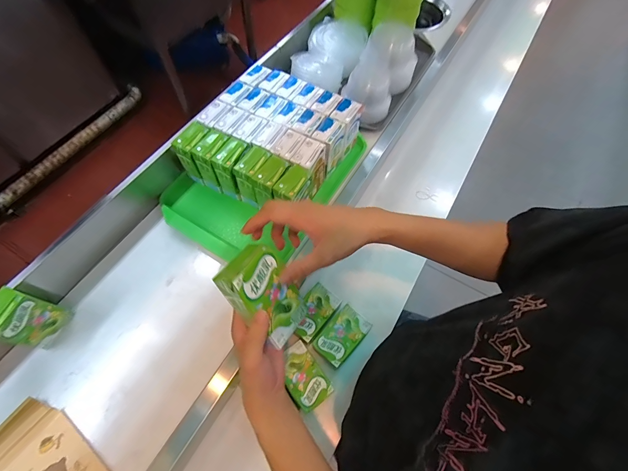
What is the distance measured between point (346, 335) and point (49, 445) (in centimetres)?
47.9

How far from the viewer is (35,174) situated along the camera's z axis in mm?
1509

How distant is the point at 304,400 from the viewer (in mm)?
543

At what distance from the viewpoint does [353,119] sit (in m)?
0.627

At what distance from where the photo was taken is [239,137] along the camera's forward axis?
0.579 metres

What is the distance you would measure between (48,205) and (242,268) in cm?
180.4

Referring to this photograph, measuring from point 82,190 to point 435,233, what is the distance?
1919mm

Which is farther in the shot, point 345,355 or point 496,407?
point 345,355

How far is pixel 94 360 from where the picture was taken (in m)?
0.498

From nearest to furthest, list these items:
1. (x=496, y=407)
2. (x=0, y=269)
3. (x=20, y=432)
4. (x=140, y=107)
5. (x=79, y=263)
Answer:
(x=496, y=407) → (x=20, y=432) → (x=79, y=263) → (x=0, y=269) → (x=140, y=107)

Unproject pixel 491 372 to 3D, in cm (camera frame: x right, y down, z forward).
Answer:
(14.3, 11.1, 25.1)

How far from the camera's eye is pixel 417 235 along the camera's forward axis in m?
0.365

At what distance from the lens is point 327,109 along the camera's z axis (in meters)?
0.624

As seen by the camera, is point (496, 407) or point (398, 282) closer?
point (496, 407)

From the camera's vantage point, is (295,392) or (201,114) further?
(201,114)

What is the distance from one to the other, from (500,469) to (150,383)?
0.486 metres

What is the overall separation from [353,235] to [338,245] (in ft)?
0.069

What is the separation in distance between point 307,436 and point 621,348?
0.309 m

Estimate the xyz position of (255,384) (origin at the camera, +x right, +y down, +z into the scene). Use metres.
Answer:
(-0.064, 0.162, 0.338)

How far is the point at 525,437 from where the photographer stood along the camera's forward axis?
0.205 metres

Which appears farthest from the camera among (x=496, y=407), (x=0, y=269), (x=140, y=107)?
(x=140, y=107)

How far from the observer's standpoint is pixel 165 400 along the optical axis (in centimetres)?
48.5

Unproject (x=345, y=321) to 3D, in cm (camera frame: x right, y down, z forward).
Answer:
(6.1, 16.7, 60.3)
